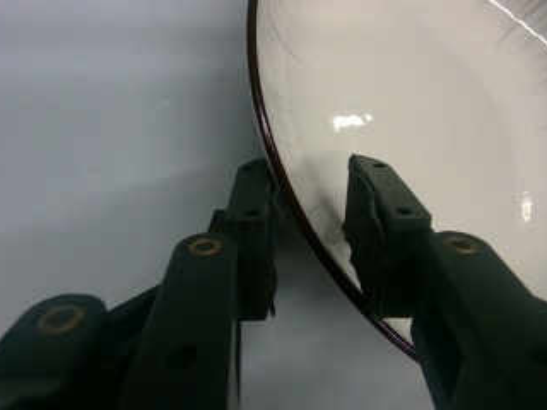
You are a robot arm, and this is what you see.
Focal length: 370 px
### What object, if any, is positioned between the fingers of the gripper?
The rim of a dish

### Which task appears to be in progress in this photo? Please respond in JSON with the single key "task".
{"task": "grasping or releasing a dish by its rim"}

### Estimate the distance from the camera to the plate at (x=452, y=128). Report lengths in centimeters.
15.7 centimetres, roughly.

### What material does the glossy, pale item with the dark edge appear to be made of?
Glazed ceramic, apparently

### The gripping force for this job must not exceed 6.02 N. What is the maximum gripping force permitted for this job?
6.02 N

